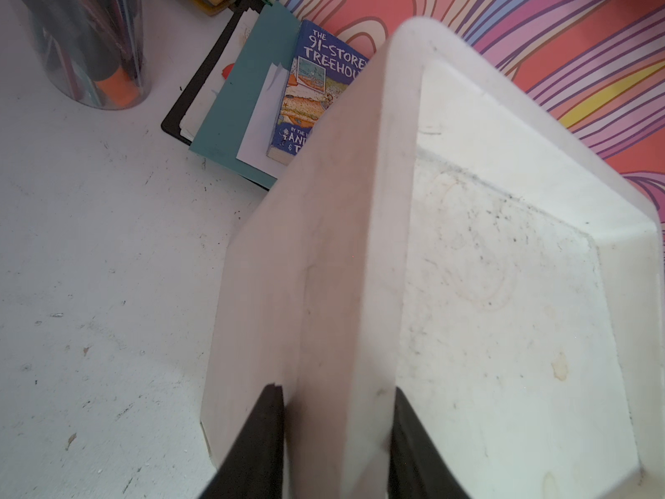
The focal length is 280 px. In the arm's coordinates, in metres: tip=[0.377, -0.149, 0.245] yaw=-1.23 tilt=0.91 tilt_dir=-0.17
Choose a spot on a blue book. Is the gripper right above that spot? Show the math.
Blue book: pixel (325, 65)
Spot straight below the gripper: (220, 357)
Gap right in the picture: about 0.082 m
Gap up in the picture: about 0.341 m
Picture right, in the arm's axes = (cos(yaw), sin(yaw)) = (cos(-1.23), sin(-1.23)) = (0.334, -0.942)
Picture up, in the arm's axes = (-sin(yaw), cos(yaw)) = (0.942, 0.334)
Move = gap right * picture right + gap up * picture up = 0.082 * (0.334, -0.942) + 0.341 * (0.942, 0.334) = (0.349, 0.037) m
Goal = tip + move = (0.377, -0.149) + (0.349, 0.037) = (0.726, -0.112) m
Distance to move = sqrt(0.349^2 + 0.037^2) = 0.351 m
Lined up (within 0.02 m)? 0.351 >= 0.02, so no
